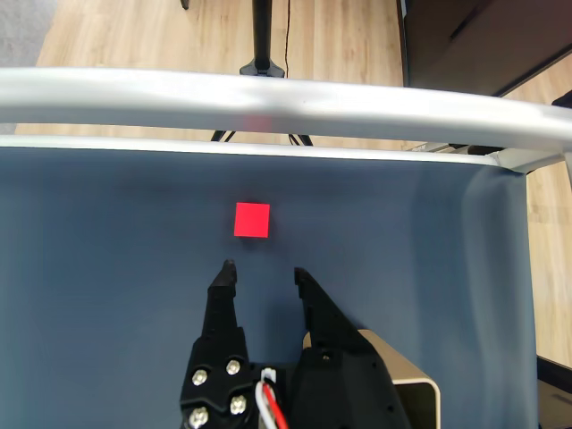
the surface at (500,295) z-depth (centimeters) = 23.9
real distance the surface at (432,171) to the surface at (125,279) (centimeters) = 33.5
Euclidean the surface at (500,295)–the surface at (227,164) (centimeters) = 32.7
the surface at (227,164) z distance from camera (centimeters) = 22.5
